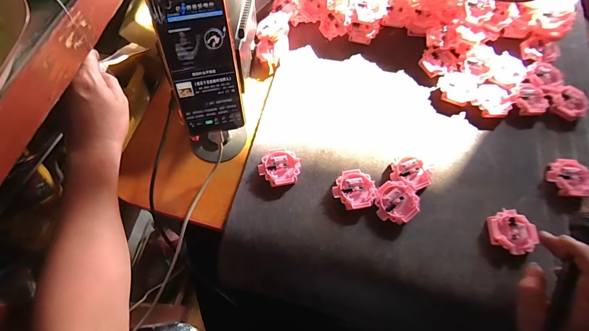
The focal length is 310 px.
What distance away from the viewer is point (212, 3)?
31.0 cm

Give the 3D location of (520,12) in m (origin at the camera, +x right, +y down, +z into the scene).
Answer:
(0.360, -0.244, 0.529)

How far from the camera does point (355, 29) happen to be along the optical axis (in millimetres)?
529

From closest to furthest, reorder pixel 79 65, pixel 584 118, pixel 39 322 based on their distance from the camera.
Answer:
pixel 39 322
pixel 79 65
pixel 584 118

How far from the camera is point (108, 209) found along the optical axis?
1.086 feet

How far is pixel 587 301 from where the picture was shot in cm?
30.4

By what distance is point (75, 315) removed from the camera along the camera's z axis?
0.905 ft

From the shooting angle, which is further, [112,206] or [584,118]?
[584,118]

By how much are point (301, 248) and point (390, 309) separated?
0.140 meters

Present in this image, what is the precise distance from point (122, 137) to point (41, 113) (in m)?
0.083

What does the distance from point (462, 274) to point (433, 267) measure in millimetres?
35

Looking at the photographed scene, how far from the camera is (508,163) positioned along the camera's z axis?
0.459 m

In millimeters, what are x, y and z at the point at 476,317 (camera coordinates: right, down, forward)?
(210, 177, 367)

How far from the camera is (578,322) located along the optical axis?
312 millimetres

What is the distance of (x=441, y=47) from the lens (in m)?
0.514

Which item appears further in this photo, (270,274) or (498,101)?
(498,101)

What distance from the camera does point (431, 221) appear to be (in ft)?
1.347

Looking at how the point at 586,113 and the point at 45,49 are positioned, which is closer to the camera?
the point at 45,49

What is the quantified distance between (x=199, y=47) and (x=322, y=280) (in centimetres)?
30.9

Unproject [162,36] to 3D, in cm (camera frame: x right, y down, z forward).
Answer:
(-13.7, -13.2, 31.5)

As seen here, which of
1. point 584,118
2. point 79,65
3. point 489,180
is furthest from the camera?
point 584,118

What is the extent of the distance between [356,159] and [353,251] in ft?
0.419

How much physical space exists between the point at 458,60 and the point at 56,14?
1.781ft
